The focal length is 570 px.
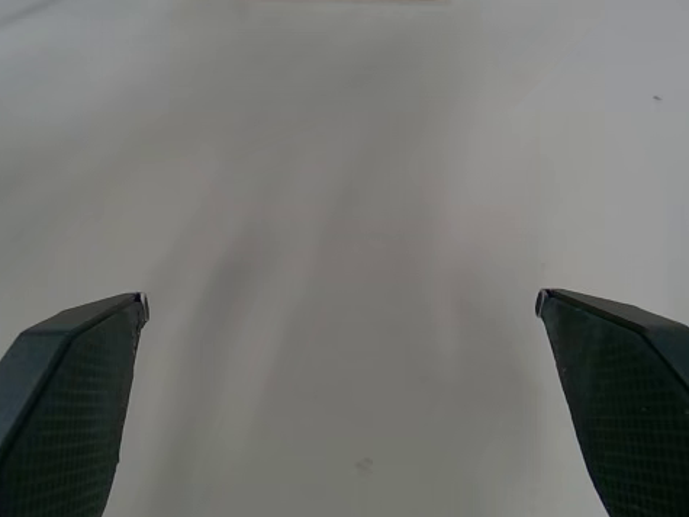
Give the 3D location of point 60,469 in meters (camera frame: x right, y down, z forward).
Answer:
(-0.033, 0.025, 0.065)

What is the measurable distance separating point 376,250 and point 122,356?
120 millimetres

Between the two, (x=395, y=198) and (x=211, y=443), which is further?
(x=395, y=198)

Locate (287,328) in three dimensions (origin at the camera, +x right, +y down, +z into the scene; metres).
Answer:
(-0.017, 0.022, 0.175)

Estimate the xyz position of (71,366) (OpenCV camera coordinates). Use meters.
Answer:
(-0.034, 0.013, 0.069)

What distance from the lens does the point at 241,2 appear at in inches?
12.96

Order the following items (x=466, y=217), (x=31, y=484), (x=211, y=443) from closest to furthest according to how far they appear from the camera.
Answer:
(x=31, y=484), (x=211, y=443), (x=466, y=217)

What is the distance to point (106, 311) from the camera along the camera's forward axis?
0.085 meters

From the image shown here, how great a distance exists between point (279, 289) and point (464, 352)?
6.1cm

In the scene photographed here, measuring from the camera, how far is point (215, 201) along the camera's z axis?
214mm

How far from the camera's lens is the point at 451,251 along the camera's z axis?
0.653ft

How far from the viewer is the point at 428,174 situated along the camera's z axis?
0.747ft

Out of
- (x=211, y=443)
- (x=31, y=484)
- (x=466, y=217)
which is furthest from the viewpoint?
(x=466, y=217)

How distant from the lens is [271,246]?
0.198 meters

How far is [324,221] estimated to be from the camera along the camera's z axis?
20.8 cm

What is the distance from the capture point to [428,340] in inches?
6.76

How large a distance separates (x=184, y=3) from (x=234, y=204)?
176mm

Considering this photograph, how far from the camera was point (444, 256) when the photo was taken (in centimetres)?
19.7

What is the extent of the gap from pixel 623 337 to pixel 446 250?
0.122m

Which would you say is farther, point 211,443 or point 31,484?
point 211,443

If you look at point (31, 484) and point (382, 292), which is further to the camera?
point (382, 292)
